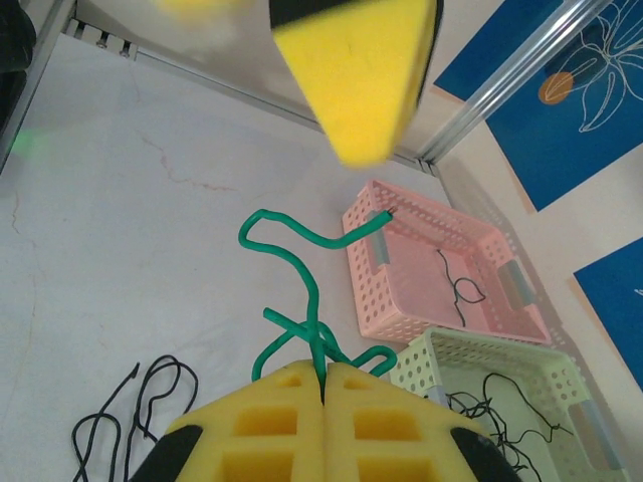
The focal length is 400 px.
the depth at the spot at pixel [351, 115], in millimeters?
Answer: about 128mm
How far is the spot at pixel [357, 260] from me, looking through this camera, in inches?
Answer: about 20in
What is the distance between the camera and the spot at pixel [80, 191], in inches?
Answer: about 16in
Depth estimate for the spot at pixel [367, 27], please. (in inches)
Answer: about 5in
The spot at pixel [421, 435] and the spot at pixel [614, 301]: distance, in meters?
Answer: about 0.65m
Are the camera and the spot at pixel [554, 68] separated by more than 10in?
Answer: yes
